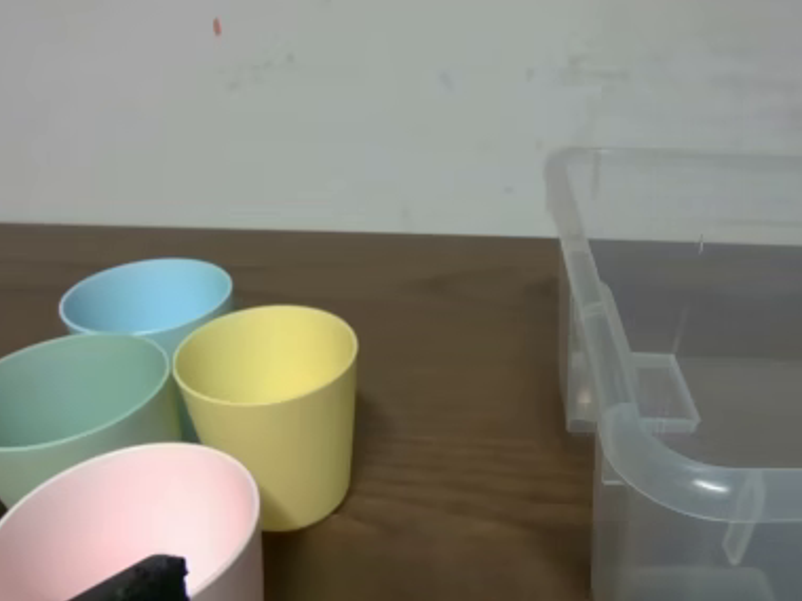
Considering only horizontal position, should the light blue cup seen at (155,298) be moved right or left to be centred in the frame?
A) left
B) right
B
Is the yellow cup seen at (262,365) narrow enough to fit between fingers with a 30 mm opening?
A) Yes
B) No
B
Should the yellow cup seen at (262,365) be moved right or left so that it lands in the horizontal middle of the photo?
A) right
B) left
A
